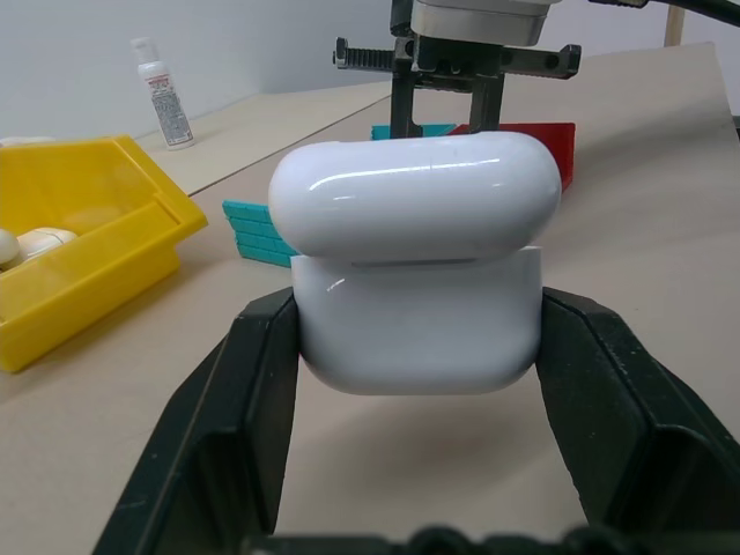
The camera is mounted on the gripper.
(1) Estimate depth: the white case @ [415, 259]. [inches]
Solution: 3.2
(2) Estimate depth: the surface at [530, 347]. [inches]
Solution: 3.5
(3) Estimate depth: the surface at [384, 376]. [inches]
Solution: 3.5
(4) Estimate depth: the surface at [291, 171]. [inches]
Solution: 3.0
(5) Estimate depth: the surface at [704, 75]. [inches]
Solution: 17.1
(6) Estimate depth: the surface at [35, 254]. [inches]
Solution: 10.5
